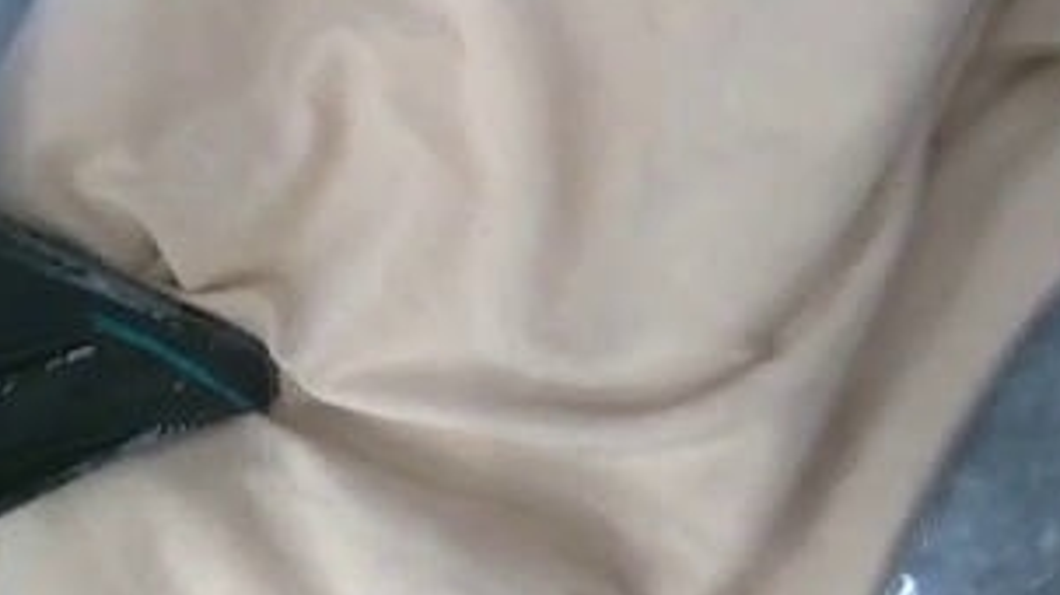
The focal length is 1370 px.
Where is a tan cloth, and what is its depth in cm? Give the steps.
Location: (634, 68)
Endpoints: (2, 103), (942, 454)
Size in pixels = √((942 - 2)² + (454 - 103)²) = 1003 px
True size ≈ 18.1 cm
Distance from the camera = focal length × true size / size in pixels = 1370 × 18.1 / 1003 = 24.7 cm
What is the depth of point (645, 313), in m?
0.232
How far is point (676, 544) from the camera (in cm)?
23.7
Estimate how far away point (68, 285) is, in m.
0.251
